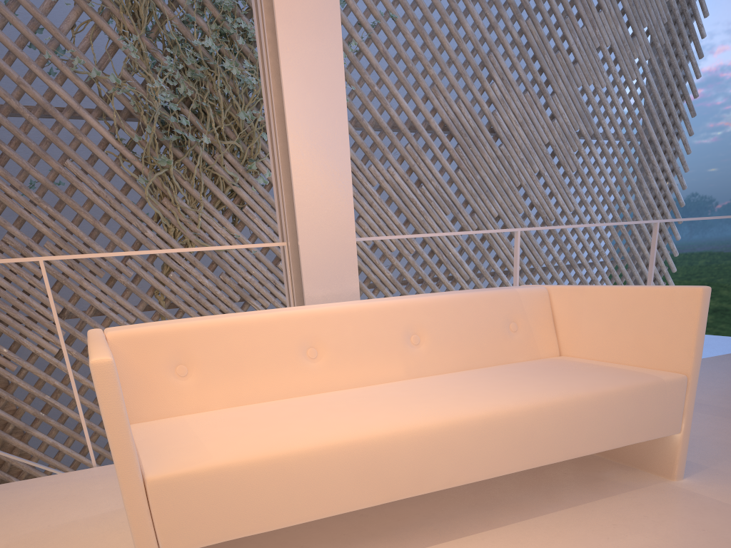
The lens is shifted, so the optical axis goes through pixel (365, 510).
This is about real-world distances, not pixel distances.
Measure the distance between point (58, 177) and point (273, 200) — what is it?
1.68 metres

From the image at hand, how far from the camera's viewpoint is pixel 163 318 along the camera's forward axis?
2.79 m

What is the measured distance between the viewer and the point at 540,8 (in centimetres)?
326

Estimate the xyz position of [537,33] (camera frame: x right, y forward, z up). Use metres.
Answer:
(0.96, 3.29, 2.67)

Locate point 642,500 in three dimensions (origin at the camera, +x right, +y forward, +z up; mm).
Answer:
(496, 1050, 17)

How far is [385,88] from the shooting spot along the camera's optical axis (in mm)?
4163

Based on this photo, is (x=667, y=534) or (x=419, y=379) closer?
(x=667, y=534)

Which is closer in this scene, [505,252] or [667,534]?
[667,534]

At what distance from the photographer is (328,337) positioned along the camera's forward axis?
1119 millimetres

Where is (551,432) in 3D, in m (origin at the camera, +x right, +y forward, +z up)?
(0.30, 0.95, 0.13)

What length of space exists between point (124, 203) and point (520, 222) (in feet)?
7.61

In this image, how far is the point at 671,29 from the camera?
12.4 ft

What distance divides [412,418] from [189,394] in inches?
16.3

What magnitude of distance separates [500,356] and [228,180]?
2.10 m

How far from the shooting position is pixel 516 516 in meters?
1.03

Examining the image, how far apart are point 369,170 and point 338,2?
1904mm

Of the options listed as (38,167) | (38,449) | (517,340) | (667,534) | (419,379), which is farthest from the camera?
(38,167)

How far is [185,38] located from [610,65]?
8.67 feet

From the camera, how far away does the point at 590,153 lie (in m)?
3.82

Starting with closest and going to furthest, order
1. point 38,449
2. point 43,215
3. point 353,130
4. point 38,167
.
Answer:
point 43,215
point 38,449
point 353,130
point 38,167

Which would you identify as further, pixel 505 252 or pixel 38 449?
pixel 505 252

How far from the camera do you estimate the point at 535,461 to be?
0.96 m

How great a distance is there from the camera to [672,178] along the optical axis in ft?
13.7
